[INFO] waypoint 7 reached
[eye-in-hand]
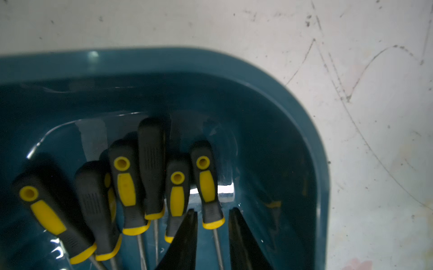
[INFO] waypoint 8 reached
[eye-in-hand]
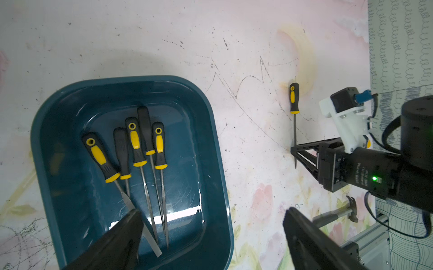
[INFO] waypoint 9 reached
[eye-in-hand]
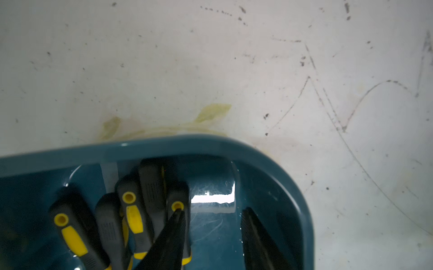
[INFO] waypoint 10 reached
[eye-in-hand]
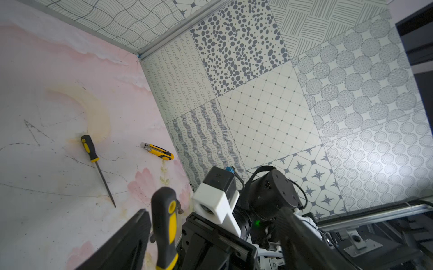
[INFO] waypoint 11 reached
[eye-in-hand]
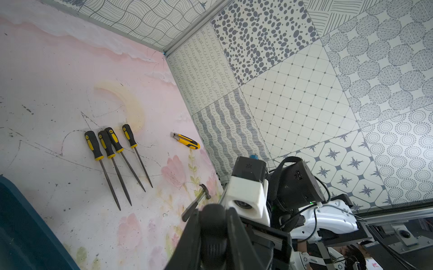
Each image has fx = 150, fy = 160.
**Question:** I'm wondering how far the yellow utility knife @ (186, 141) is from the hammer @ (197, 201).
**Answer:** 21.7 centimeters.

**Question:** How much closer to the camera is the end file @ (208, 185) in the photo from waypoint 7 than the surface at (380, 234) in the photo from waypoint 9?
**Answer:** 5.5 centimeters.

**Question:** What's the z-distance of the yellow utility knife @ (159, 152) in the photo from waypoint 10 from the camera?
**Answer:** 57.5 centimeters.

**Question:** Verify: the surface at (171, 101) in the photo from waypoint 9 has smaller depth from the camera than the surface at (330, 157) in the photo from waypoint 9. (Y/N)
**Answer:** Y.

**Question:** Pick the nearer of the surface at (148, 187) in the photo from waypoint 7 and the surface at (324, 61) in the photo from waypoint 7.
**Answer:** The surface at (148, 187) in the photo from waypoint 7.

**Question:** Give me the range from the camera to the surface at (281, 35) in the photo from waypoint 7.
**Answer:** 10.5 centimeters.

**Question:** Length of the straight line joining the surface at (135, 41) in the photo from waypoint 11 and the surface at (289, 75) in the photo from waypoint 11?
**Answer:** 63.3 centimeters.

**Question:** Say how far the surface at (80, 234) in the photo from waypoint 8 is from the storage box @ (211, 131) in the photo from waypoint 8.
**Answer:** 17.1 centimeters.

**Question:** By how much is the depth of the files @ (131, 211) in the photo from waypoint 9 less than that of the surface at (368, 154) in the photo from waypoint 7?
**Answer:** 3.5 centimeters.

